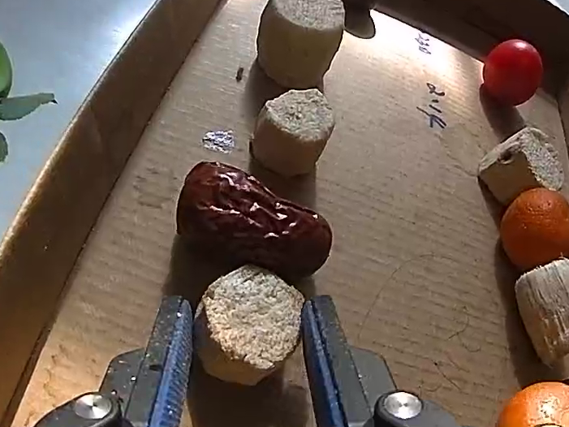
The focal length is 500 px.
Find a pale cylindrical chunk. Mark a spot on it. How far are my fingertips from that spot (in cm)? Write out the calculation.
Where the fingertips would meet: at (247, 309), depth ~ 13.1 cm
Pale cylindrical chunk: at (248, 335), depth ~ 11.5 cm
Ahead = object depth - fingertip depth = 11.5 - 13.1 = -1.6 cm
Right of the fingertips ~ 0.0 cm
Down from the fingertips ~ 0.3 cm
Straight-line distance = sqrt(ahead**2 + right**2 + down**2) = sqrt((-1.6)**2 + 0.0**2 + 0.3**2) = 1.6 cm
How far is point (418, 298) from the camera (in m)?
0.151
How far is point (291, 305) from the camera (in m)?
0.123
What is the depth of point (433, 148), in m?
0.190
